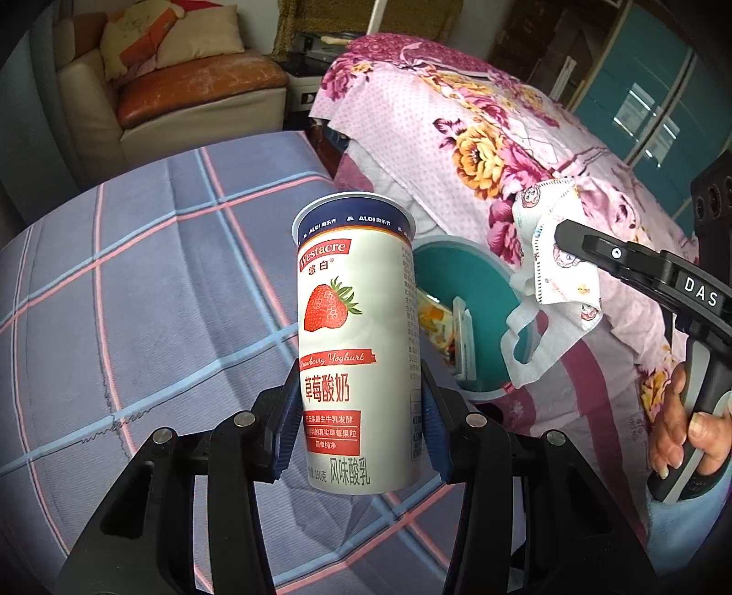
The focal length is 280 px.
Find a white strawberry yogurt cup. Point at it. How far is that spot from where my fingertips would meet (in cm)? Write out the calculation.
Where the fingertips would meet: pixel (357, 371), depth ≈ 13.1 cm
White strawberry yogurt cup: pixel (355, 348), depth ≈ 8.5 cm
Forward = object depth - fingertip depth = 8.5 - 13.1 = -4.6 cm
Right of the fingertips ≈ -0.1 cm
Down from the fingertips ≈ -1.9 cm
Straight-line distance = sqrt(forward^2 + right^2 + down^2) = sqrt((-4.6)^2 + (-0.1)^2 + (-1.9)^2) = 5.0 cm
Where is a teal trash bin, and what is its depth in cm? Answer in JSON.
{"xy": [462, 275], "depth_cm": 43.7}
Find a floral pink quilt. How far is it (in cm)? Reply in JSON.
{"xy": [481, 137], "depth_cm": 37.3}
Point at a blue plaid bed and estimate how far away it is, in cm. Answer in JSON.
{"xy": [151, 298], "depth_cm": 19.6}
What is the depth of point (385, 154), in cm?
51.7
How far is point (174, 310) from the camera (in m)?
0.197
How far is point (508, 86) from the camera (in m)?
0.660
